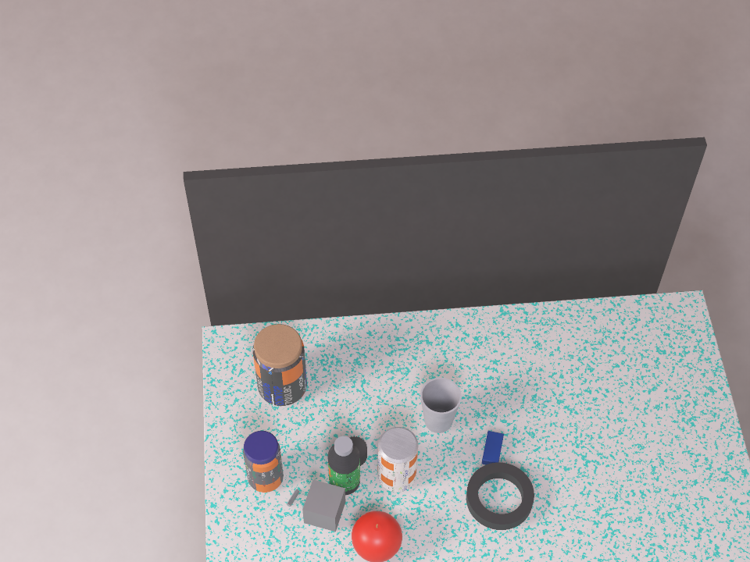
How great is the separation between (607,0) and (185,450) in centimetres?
182.0

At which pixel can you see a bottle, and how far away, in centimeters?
(344,464), 209.7 centimeters

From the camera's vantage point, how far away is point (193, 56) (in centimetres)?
358.9

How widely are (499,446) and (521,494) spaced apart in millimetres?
91

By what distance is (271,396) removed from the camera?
7.371 ft

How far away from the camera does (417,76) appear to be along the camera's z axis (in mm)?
3551

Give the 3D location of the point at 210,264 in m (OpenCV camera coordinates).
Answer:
(-0.326, -0.032, 2.542)

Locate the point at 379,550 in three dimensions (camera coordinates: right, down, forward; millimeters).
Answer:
(7, 434, 2062)

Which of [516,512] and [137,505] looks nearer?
[516,512]

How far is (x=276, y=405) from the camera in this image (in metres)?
2.271

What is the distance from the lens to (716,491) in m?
2.191

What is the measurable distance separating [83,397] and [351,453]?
3.601 ft

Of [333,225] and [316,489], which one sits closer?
[316,489]

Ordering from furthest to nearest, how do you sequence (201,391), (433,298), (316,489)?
(201,391) → (433,298) → (316,489)

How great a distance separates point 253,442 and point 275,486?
0.114 meters

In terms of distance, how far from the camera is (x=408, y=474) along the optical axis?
2.137 meters

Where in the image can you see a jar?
(263,461)

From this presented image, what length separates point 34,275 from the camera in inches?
125.00

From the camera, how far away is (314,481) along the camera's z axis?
2136 mm
